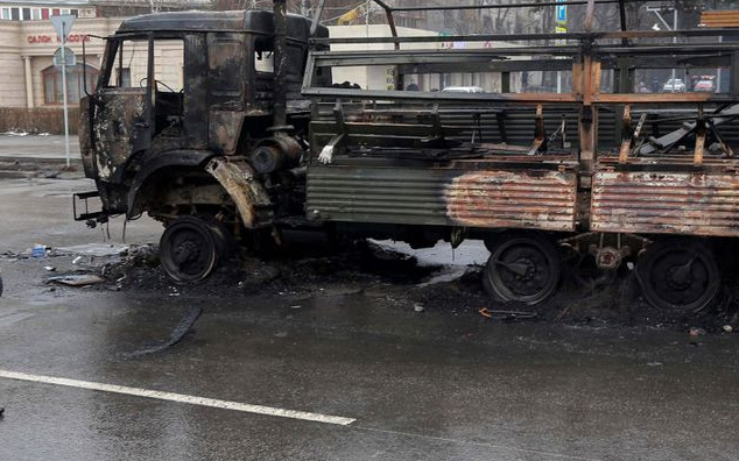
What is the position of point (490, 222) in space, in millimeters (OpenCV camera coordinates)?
(1018, -63, 8525)

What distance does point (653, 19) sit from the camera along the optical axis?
36.7m

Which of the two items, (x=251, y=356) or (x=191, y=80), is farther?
(x=191, y=80)

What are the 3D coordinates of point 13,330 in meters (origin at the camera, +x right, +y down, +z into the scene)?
(-2.89, 0.81, 8.17)

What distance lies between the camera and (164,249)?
9909mm

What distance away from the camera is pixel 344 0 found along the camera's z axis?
54.8m

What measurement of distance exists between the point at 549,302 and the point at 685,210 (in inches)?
55.7

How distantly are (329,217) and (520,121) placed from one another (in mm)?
2436

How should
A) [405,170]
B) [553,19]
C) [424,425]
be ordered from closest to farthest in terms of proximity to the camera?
[424,425], [405,170], [553,19]

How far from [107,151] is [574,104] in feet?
15.0

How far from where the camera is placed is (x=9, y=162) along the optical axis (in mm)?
23691

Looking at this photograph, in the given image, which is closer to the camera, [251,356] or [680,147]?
[251,356]

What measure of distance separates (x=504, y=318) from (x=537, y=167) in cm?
129

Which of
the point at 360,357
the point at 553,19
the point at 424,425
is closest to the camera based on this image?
the point at 424,425

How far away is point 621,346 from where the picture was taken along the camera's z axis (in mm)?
7494

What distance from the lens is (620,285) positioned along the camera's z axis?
28.1ft

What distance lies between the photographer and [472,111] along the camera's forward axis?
30.9ft

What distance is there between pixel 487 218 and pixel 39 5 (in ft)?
212

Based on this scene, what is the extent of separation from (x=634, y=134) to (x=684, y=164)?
0.91m

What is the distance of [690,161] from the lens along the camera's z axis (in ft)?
26.4

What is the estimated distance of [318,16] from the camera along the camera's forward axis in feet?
31.5

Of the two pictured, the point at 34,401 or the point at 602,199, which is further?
the point at 602,199

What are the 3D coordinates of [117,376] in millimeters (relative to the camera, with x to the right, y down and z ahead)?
(-1710, 991, 6802)
